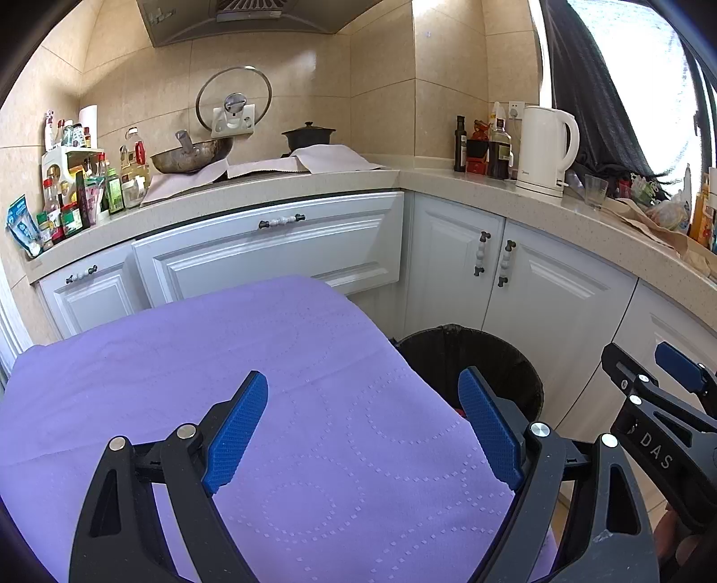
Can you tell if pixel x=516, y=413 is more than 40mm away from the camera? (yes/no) yes
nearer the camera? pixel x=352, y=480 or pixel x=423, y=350 pixel x=352, y=480
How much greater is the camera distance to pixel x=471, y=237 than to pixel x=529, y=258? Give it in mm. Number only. 134
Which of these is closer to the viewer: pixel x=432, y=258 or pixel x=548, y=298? pixel x=548, y=298
